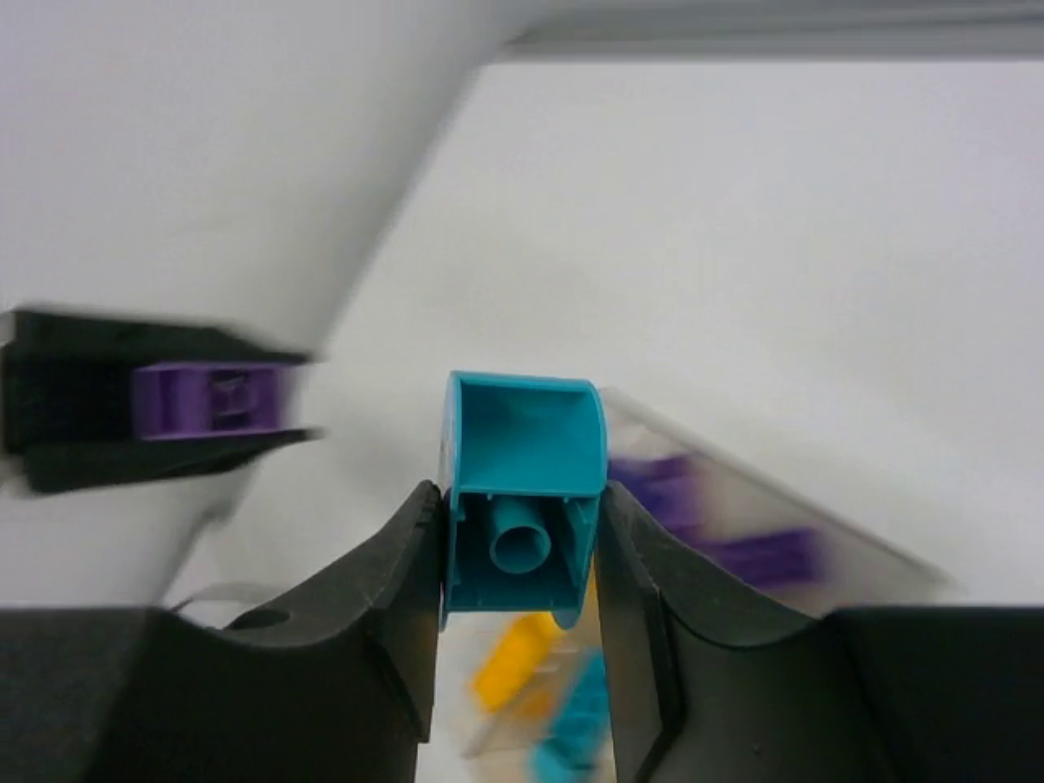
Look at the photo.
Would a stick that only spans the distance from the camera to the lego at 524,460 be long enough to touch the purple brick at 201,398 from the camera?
No

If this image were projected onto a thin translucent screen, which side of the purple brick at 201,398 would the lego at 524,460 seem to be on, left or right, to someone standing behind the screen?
Left

